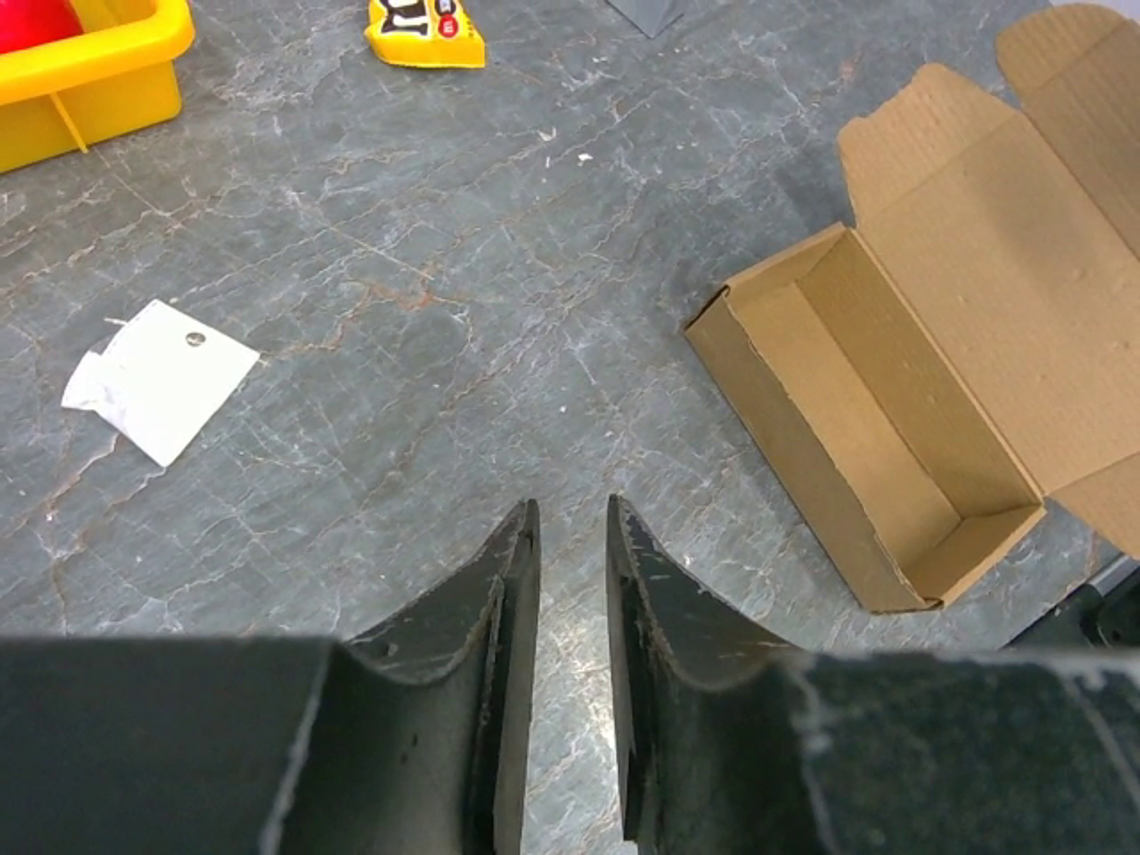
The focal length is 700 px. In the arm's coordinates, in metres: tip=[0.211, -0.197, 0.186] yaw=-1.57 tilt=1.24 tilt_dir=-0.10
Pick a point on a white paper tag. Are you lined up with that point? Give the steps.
White paper tag: pixel (168, 369)
Where the gripper would land if lowered vertically: (465, 609)
Offset right in the picture ≈ -0.133 m
Offset up in the picture ≈ 0.095 m
Picture right, in the arm's axes = (cos(yaw), sin(yaw)) = (cos(-1.57), sin(-1.57)) = (0.001, -1.000)
Picture up, in the arm's axes = (-sin(yaw), cos(yaw)) = (1.000, 0.001)
Move = offset right · picture right + offset up · picture up = -0.133 · (0.001, -1.000) + 0.095 · (1.000, 0.001) = (0.095, 0.133) m
Target = tip + move = (0.211, -0.197) + (0.095, 0.133) = (0.306, -0.064) m
Length of the move = √(0.095² + 0.133²) = 0.163 m
Lined up (within 0.02 m)? 0.163 ≥ 0.02, so no
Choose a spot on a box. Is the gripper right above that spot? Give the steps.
Box: pixel (928, 366)
Where the gripper would land if lowered vertically: (465, 609)
Offset right in the picture ≈ 0.236 m
Offset up in the picture ≈ 0.129 m
Picture right, in the arm's axes = (cos(yaw), sin(yaw)) = (cos(-1.57), sin(-1.57)) = (0.001, -1.000)
Picture up, in the arm's axes = (-sin(yaw), cos(yaw)) = (1.000, 0.001)
Move = offset right · picture right + offset up · picture up = 0.236 · (0.001, -1.000) + 0.129 · (1.000, 0.001) = (0.129, -0.236) m
Target = tip + move = (0.211, -0.197) + (0.129, -0.236) = (0.340, -0.433) m
Length of the move = √(0.129² + (-0.236)²) = 0.269 m
Lined up (within 0.02 m)? 0.269 ≥ 0.02, so no
